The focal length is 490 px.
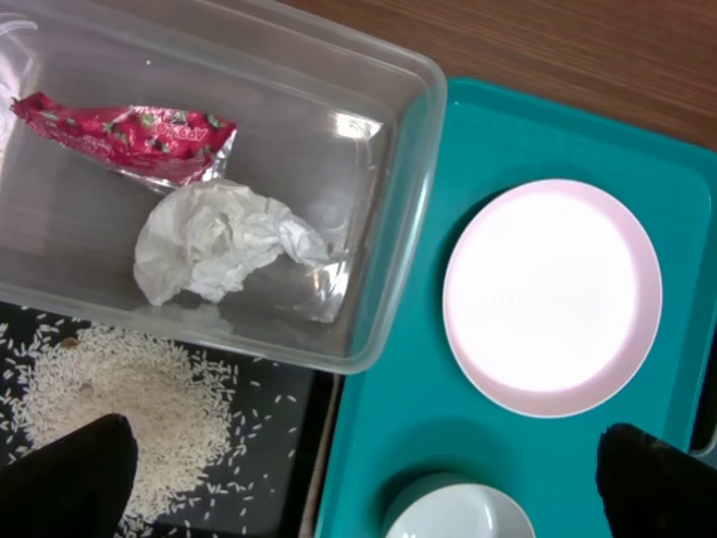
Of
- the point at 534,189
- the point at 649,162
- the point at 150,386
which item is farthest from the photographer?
the point at 649,162

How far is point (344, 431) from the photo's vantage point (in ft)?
1.220

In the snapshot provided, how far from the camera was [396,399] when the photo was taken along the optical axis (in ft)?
1.248

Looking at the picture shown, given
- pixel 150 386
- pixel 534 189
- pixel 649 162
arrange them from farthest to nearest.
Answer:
1. pixel 649 162
2. pixel 534 189
3. pixel 150 386

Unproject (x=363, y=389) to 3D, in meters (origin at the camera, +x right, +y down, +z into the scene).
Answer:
(0.004, 0.093, 0.376)

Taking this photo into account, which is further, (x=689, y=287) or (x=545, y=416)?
(x=689, y=287)

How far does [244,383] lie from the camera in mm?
363

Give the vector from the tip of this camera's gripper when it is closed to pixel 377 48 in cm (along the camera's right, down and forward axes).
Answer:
(0.9, -15.8, 17.8)

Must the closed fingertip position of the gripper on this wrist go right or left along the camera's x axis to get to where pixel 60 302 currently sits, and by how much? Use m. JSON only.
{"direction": "left", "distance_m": 0.155}

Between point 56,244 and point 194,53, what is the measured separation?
16.7 centimetres

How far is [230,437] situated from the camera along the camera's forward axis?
1.190ft

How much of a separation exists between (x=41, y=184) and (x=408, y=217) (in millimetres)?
259

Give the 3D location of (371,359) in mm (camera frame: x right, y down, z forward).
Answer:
(7, 50, 271)

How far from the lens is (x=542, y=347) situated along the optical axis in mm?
392

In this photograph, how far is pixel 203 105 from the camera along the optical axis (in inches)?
13.92

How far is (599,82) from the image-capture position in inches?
15.78

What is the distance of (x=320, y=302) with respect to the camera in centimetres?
37.0

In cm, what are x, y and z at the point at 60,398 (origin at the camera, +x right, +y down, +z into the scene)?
(-21.0, 9.1, 34.4)

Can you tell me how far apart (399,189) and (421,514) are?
253mm

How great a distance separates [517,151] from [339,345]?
0.211 meters

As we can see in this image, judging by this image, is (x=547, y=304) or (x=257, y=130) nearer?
(x=257, y=130)

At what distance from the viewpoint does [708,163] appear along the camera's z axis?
1.319 ft

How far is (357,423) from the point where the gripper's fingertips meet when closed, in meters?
0.294

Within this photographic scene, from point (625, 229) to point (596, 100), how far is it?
0.364ft

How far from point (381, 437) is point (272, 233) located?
0.589 feet

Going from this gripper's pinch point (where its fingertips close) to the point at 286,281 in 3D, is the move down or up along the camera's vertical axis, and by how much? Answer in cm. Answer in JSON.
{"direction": "up", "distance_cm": 2.4}
